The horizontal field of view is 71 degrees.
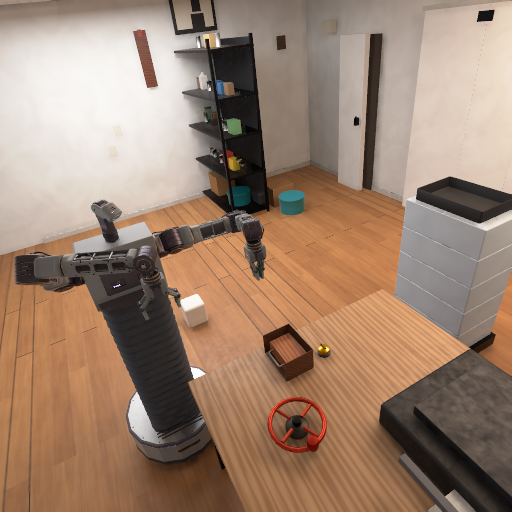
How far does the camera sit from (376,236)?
4225 mm

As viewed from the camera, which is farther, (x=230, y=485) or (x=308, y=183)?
(x=308, y=183)

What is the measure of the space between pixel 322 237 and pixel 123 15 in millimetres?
3627

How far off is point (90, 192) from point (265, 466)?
15.346 ft

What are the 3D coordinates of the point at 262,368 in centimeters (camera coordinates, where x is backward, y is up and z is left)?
(-182.8, -57.5, -3.3)

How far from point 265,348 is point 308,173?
15.750 ft

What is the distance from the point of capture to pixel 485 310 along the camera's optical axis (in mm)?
2459

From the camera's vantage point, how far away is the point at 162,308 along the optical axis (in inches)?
68.75

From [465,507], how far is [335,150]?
5.354 metres

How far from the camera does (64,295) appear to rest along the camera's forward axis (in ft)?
12.807

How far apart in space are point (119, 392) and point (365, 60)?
456.1 centimetres

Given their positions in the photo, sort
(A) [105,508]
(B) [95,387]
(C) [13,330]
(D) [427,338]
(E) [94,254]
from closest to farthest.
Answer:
1. (E) [94,254]
2. (D) [427,338]
3. (A) [105,508]
4. (B) [95,387]
5. (C) [13,330]

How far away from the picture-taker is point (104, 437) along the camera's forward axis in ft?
7.980

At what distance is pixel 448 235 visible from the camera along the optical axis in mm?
2229

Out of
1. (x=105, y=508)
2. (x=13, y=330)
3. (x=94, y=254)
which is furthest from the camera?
(x=13, y=330)

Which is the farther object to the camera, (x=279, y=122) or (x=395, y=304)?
(x=279, y=122)

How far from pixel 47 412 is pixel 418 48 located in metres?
4.991

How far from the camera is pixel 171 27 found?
4642mm

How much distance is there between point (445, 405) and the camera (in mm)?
1361

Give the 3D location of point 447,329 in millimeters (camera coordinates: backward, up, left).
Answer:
(-2504, -515, -1341)

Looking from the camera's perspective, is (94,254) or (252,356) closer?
(94,254)

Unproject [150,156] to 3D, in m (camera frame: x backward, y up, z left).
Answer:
(-5.224, 1.453, 1.541)

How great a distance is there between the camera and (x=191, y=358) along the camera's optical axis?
294.2cm
